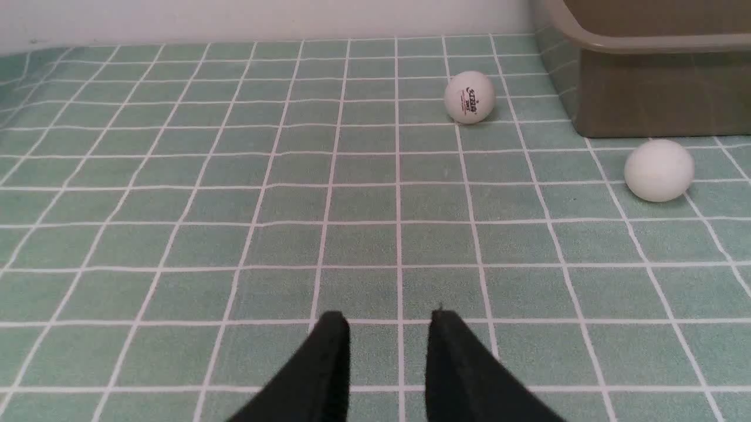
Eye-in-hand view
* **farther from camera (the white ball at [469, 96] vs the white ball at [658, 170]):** white ball at [469, 96]
